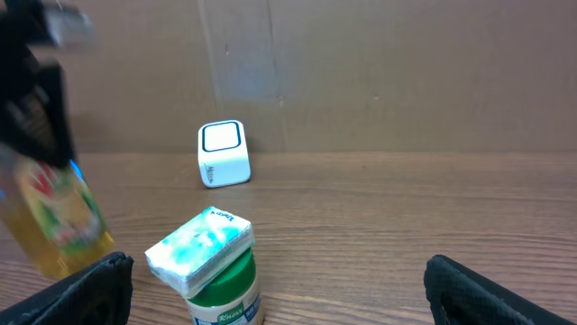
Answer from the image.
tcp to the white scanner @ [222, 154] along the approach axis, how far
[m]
0.409 m
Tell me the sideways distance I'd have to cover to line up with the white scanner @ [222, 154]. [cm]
11.7 cm left
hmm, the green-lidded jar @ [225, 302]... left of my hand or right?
left
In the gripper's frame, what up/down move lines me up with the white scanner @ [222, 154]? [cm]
13.6 cm down
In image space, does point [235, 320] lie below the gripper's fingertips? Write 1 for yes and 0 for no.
1
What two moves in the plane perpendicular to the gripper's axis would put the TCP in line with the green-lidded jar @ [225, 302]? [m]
0.048 m left, then 0.128 m down
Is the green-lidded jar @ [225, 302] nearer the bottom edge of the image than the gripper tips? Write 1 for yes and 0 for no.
1
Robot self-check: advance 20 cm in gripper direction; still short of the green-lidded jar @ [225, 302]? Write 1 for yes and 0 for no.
0
